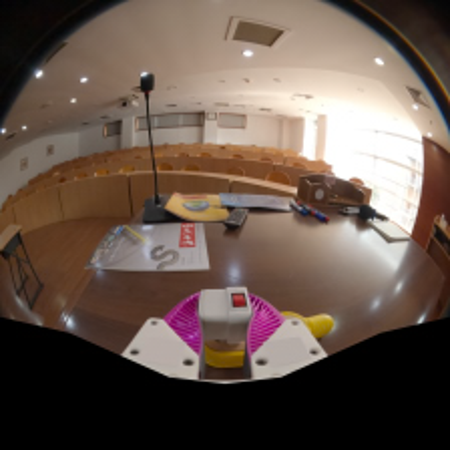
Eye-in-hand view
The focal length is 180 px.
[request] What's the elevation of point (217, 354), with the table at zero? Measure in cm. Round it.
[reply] It's 3 centimeters up.
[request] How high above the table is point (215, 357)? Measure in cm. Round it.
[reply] Its height is 3 centimeters.
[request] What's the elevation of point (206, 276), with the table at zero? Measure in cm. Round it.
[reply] Its height is 0 centimeters.
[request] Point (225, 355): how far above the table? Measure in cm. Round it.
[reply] It's 3 centimeters up.
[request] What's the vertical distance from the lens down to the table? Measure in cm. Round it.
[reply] It's 22 centimeters up.
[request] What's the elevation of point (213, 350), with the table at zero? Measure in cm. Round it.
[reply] Its height is 4 centimeters.
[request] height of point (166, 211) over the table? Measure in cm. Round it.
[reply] It's 2 centimeters up.
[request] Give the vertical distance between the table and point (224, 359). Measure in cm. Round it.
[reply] Its height is 3 centimeters.
